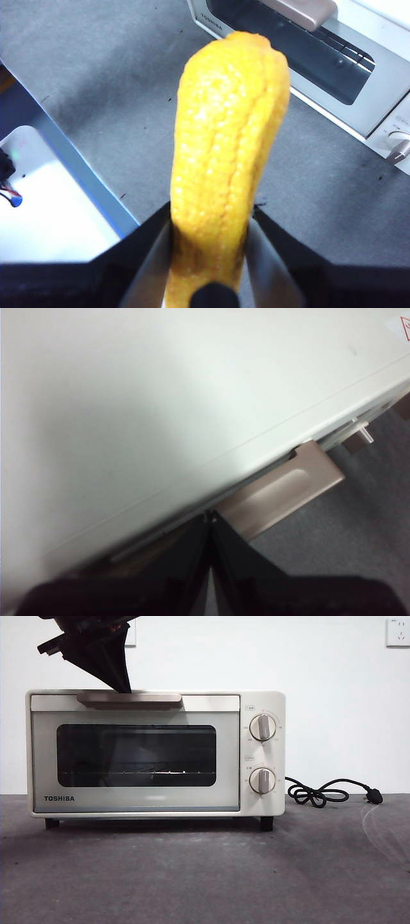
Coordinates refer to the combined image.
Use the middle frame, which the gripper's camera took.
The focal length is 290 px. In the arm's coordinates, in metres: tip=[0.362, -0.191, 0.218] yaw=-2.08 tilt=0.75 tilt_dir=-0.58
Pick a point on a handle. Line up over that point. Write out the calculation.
Handle: pixel (281, 498)
Going straight down, the gripper lands at: (211, 533)
Gap right in the image: about 0.035 m
Gap up in the image: about 0.019 m
Image right, in the arm's axes = (cos(yaw), sin(yaw)) = (cos(-2.08), sin(-2.08)) = (-0.487, -0.873)
Image up, in the arm's axes = (-sin(yaw), cos(yaw)) = (0.873, -0.487)
Move = gap right * image right + gap up * image up = 0.035 * (-0.487, -0.873) + 0.019 * (0.873, -0.487) = (0.000, -0.040) m
Goal = tip + move = (0.362, -0.191) + (0.000, -0.040) = (0.362, -0.231) m
Distance to move = sqrt(0.000^2 + (-0.040)^2) = 0.040 m
Lined up before moving (within 0.02 m)? 0.040 >= 0.02, so no
